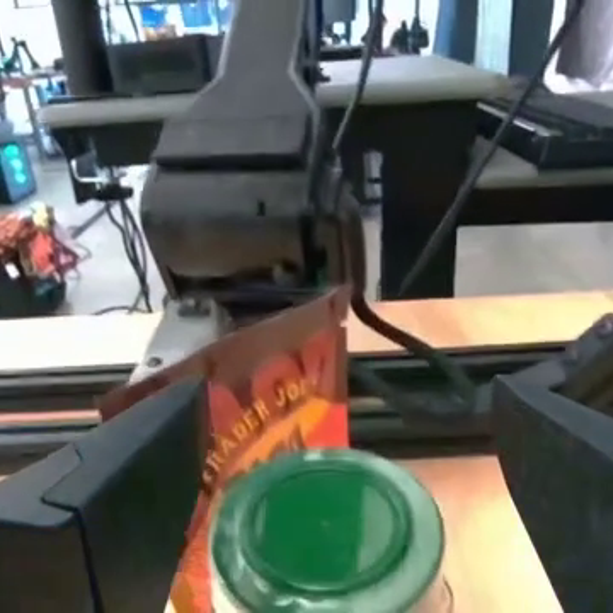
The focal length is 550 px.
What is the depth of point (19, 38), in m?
4.45
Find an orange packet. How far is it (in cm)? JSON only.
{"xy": [257, 409], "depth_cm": 14.9}
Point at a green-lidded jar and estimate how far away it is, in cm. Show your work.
Location: (324, 523)
Opposite edges: (213, 530), (443, 530)
Span in the image = 443 - 213 = 230 px
Actual span ≈ 4.2 cm
Distance from the camera = focal length * actual span / span in the image = 550 * 4.2 / 230 = 10.0 cm
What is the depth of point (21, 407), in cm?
30.8
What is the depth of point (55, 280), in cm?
240.0
